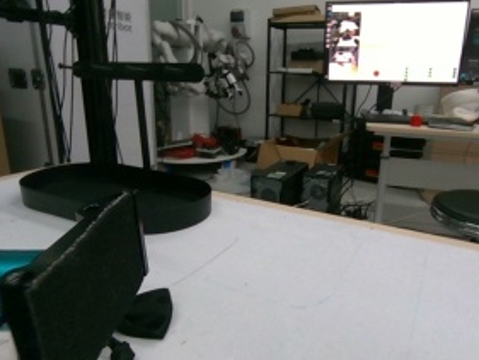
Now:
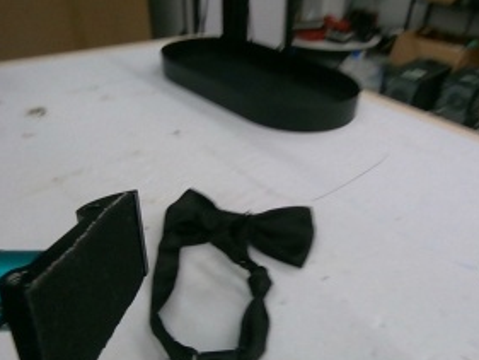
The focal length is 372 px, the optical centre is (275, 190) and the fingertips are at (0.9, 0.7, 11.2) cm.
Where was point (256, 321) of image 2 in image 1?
out of view
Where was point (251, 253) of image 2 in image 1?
[115, 337]
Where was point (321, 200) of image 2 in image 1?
[180, 283]
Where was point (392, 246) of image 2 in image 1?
[241, 305]
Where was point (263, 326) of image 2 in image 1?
out of view
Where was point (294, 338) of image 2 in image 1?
out of view
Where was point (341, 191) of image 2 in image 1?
[198, 273]
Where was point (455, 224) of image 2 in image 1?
[292, 279]
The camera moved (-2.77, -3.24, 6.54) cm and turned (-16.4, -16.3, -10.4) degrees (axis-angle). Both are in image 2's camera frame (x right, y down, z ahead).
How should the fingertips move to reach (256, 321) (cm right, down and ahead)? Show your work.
Match in image 1: out of view, so can't triangulate
Estimated depth ≈ 19.3 cm
Right of the camera = (x - centre x) × depth / focal length = (256 - 275) × 19.3 / 372 = -1.0 cm
Down from the camera = (y - centre y) × depth / focal length = (321 - 190) × 19.3 / 372 = 6.8 cm
Offset = (right, down, depth) - fingertips = (-1.0, 6.8, 19.3) - (0.9, 0.7, 11.2) = (-1.9, 6.1, 8.1) cm
Is that point where the fingertips would close? no
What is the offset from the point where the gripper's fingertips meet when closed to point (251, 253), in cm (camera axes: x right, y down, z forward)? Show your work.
Match in image 1: (115, 337)
Lens distortion: small
With the camera's turn undone = (115, 337) rotated by (16.4, 16.3, 10.4) degrees = (224, 199)
Shift in y = 199 - 253 = -54 px
Pixels from centre = 199 - 190 = 9 px
Depth = (focal length × move down - pixels from centre × move ahead) / shift = (372 × (-3.24) - 9 × 6.54) / (-54) = (-1205.28 - 58.86) / (-54) = -1264.14 / (-54) = 23.4 cm
Right of the camera = (x - centre x) × depth / focal length = (251 - 275) × 23.4 / 372 = -1.5 cm
Down from the camera = (y - centre y) × depth / focal length = (253 - 190) × 23.4 / 372 = 4.0 cm
Offset = (right, down, depth) - fingertips = (-1.5, 4.0, 23.4) - (0.9, 0.7, 11.2) = (-2.4, 3.3, 12.2) cm
Is that point where the fingertips would close? no
